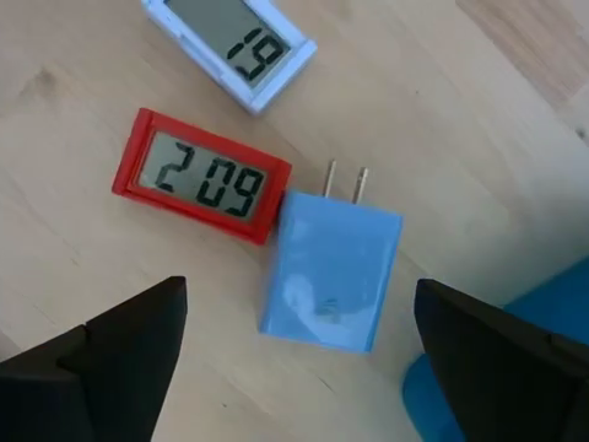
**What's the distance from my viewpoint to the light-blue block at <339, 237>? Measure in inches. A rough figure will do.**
6 inches

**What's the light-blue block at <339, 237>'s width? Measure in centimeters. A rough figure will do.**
4 centimeters

